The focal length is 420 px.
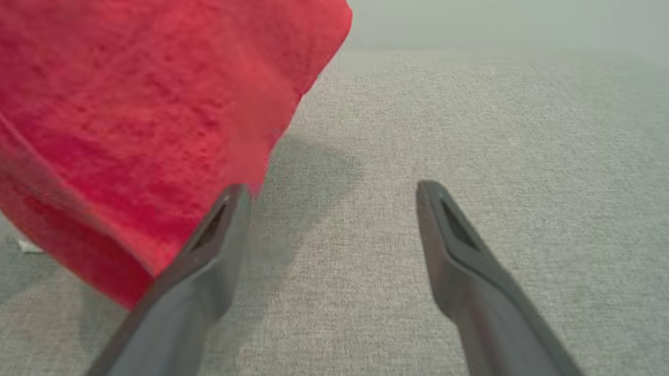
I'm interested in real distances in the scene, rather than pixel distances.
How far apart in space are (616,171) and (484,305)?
251 mm

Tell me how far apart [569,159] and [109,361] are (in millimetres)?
288

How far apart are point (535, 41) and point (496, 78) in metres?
0.420

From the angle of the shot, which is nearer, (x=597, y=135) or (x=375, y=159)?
(x=375, y=159)

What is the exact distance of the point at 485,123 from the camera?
0.310m

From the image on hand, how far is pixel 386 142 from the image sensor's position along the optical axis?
0.946 ft

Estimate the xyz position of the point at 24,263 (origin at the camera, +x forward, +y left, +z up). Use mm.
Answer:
(210, 160, -39)

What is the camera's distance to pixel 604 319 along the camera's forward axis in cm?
19.4

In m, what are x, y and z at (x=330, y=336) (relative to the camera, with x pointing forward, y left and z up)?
(0.186, 0.002, -0.064)

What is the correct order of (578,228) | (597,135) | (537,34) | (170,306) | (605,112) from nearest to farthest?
(170,306), (578,228), (597,135), (605,112), (537,34)

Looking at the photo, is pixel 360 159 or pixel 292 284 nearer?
pixel 292 284

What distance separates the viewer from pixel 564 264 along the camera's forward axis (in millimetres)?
215

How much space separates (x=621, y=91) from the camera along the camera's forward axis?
0.360 meters

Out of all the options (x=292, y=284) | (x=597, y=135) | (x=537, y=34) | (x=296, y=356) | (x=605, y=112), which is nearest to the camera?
(x=296, y=356)

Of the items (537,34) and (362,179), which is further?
(537,34)

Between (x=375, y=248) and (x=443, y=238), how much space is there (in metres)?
0.134

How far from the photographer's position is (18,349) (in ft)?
0.588

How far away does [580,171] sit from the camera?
270 millimetres

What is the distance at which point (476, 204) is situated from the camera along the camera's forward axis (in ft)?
0.806

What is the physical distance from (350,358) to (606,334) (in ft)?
0.371

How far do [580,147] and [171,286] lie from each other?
29.5cm

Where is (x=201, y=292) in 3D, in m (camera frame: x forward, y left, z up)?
(0.079, 0.025, -0.020)

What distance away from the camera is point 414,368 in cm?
17.8
